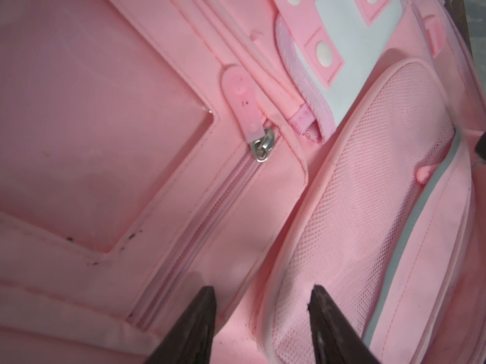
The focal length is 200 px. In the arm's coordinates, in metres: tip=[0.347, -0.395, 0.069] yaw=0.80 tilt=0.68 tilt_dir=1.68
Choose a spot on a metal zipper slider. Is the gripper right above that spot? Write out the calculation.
Metal zipper slider: at (238, 89)
Going straight down, the gripper lands at: (257, 291)
Error right in the image ≈ -0.013 m
Error up in the image ≈ 0.088 m
Image right, in the arm's axes = (cos(yaw), sin(yaw)) = (cos(0.80), sin(0.80)) = (0.697, 0.717)
Image up, in the arm's axes = (-sin(yaw), cos(yaw)) = (-0.717, 0.697)
Move = error right × image right + error up × image up = -0.013 × (0.697, 0.717) + 0.088 × (-0.717, 0.697) = (-0.072, 0.052) m
Goal = tip + move = (0.347, -0.395) + (-0.072, 0.052) = (0.275, -0.343) m
Distance to move = √((-0.072)² + 0.052²) = 0.089 m
Lined up (within 0.02 m)? 0.089 ≥ 0.02, so no
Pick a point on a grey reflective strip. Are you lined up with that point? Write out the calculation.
Grey reflective strip: at (408, 226)
Going straight down, the gripper lands at: (257, 291)
Error right in the image ≈ 0.118 m
Error up in the image ≈ 0.020 m
Image right, in the arm's axes = (cos(yaw), sin(yaw)) = (cos(0.80), sin(0.80)) = (0.697, 0.717)
Image up, in the arm's axes = (-sin(yaw), cos(yaw)) = (-0.717, 0.697)
Move = error right × image right + error up × image up = 0.118 × (0.697, 0.717) + 0.020 × (-0.717, 0.697) = (0.068, 0.099) m
Goal = tip + move = (0.347, -0.395) + (0.068, 0.099) = (0.415, -0.296) m
Distance to move = √(0.068² + 0.099²) = 0.120 m
Lined up (within 0.02 m)? 0.120 ≥ 0.02, so no
